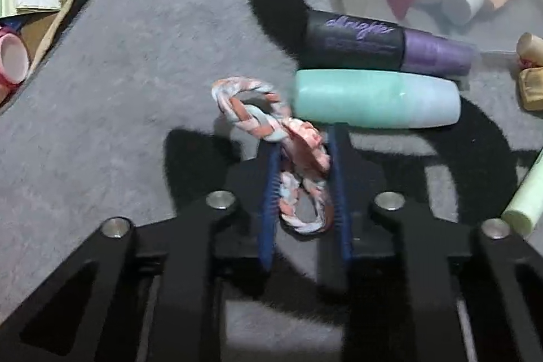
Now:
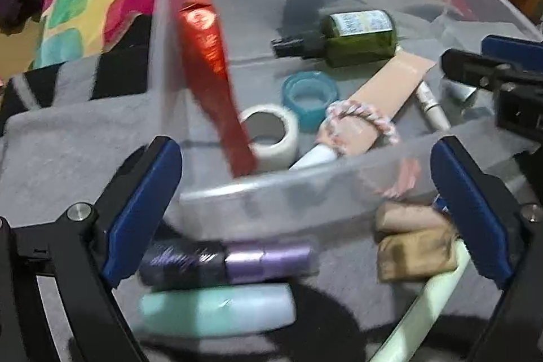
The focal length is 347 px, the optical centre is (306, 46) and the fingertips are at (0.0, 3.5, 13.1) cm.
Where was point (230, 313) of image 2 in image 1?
[402, 98]
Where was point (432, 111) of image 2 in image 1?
out of view
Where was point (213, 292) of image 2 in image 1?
[384, 75]
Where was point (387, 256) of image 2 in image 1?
[530, 82]
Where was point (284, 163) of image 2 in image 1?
out of view
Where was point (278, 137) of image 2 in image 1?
out of view
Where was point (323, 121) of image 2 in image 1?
out of view
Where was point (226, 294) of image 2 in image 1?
[398, 79]
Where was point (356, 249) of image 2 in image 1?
[497, 77]
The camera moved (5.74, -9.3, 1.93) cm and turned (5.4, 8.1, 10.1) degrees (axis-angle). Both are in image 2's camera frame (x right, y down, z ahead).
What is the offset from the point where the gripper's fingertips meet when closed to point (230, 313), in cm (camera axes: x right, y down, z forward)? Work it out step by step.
Same point in image 1: (402, 98)
Lens distortion: too large to triangulate
Estimated depth ≈ 11.7 cm
Right of the camera ≈ -3.4 cm
Down from the camera ≈ 11.8 cm
Offset = (right, down, depth) - fingertips = (-3.4, 11.8, 11.7) - (0.0, 3.5, 13.1) = (-3.4, 8.3, -1.4) cm
Is that point where the fingertips would close? no
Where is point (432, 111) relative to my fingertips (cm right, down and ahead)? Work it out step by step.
Same point in image 1: out of view, so can't triangulate
Estimated depth ≈ 23.6 cm
Right of the camera ≈ 9.1 cm
Down from the camera ≈ 4.7 cm
Offset = (right, down, depth) - fingertips = (9.1, 4.7, 23.6) - (0.0, 3.5, 13.1) = (9.1, 1.2, 10.5) cm
Is that point where the fingertips would close? no
